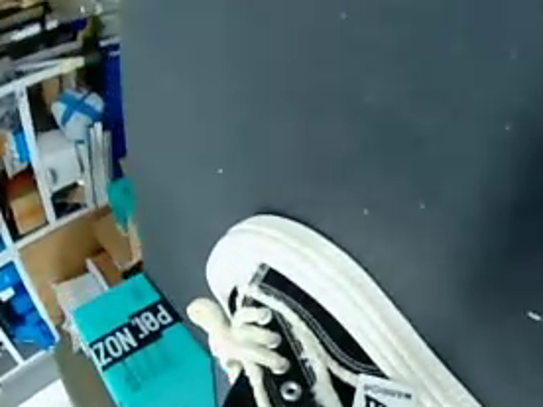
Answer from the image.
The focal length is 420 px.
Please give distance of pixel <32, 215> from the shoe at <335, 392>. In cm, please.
295 cm
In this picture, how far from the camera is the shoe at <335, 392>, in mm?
205 mm
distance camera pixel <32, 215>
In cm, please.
260 cm
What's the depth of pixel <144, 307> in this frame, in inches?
25 in
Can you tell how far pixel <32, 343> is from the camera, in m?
3.30 m
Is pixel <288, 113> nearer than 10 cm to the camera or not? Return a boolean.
false
